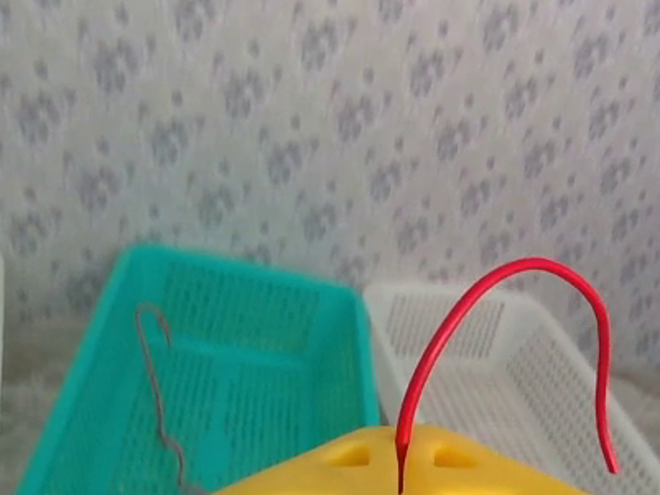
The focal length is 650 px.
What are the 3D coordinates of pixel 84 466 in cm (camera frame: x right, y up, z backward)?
(-20.1, -18.0, -55.8)

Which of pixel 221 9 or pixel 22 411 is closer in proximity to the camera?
pixel 221 9

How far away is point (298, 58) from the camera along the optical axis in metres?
0.616

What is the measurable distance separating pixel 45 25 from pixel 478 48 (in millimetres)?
400

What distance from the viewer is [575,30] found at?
647mm

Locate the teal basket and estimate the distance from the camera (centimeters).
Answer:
[61, 477], 49.7 centimeters

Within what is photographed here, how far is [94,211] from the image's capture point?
67.3cm

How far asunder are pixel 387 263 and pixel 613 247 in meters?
0.316

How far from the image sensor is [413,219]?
75.2cm

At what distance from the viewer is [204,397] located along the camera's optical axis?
0.687m

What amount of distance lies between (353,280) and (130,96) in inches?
12.99

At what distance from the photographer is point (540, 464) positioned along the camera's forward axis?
0.733m

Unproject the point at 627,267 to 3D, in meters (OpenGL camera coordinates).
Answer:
(0.415, -0.028, -0.866)

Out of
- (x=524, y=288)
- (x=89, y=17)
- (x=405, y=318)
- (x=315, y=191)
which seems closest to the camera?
(x=89, y=17)

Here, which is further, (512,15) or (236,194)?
(236,194)

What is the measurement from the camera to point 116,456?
604 mm

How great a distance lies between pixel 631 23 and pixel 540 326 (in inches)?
14.92

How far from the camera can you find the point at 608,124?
72.2 cm

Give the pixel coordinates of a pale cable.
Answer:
(158,400)

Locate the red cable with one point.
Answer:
(514, 265)
